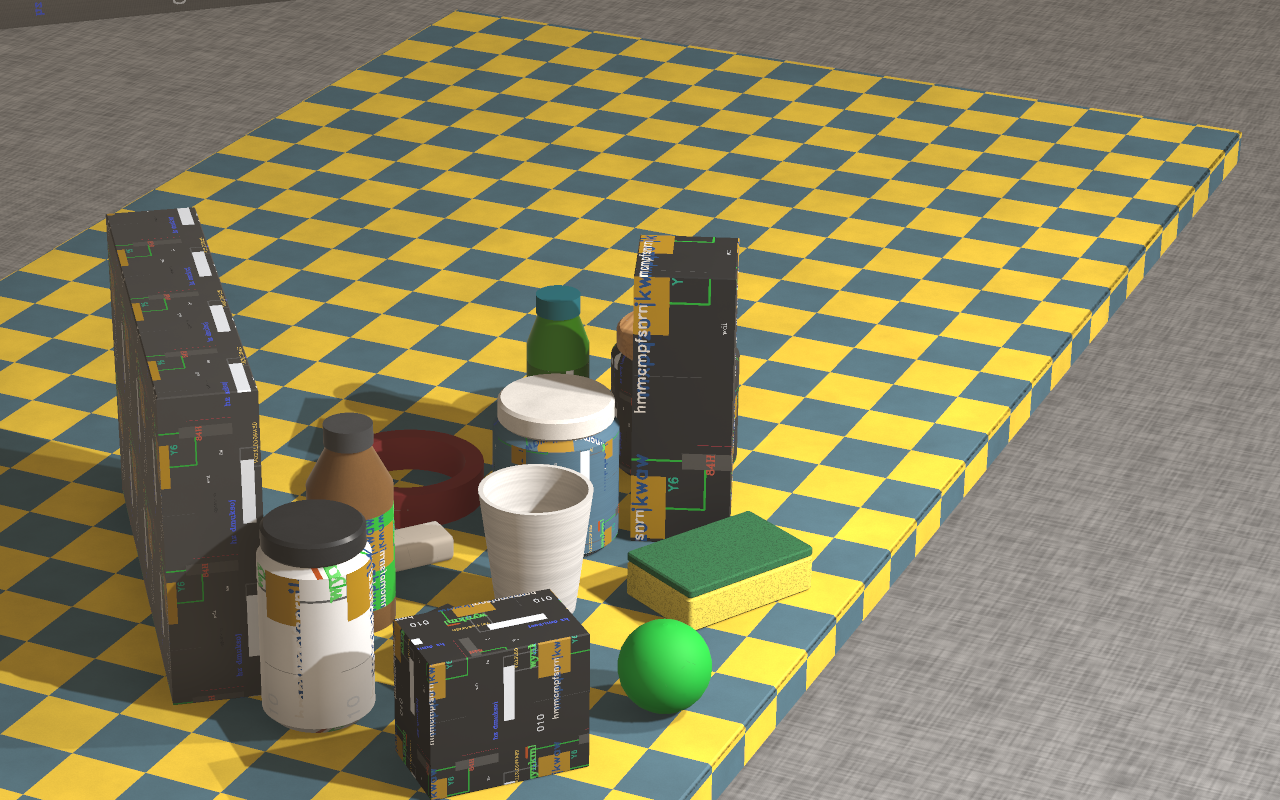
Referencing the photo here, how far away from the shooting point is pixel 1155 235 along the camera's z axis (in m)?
2.55

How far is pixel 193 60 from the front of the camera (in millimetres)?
5027

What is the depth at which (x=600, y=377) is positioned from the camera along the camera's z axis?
227.5cm

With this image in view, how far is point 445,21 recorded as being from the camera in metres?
3.02

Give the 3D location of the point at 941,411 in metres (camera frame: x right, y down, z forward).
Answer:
(0.212, 0.008, 2.230)

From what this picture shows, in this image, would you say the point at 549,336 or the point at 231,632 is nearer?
the point at 231,632

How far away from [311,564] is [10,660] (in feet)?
0.77

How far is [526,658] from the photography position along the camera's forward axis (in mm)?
1742

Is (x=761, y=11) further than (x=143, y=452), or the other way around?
(x=761, y=11)

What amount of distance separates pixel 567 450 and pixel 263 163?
77.1 centimetres

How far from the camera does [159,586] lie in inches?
73.36

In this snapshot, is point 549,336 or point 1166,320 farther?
point 1166,320

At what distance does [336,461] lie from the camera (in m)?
1.89

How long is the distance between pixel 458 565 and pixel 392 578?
88 millimetres

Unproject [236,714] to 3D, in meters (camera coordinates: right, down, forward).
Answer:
(-0.234, 0.182, 1.837)

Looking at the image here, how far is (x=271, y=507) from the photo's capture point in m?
2.08

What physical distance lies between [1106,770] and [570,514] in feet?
4.37
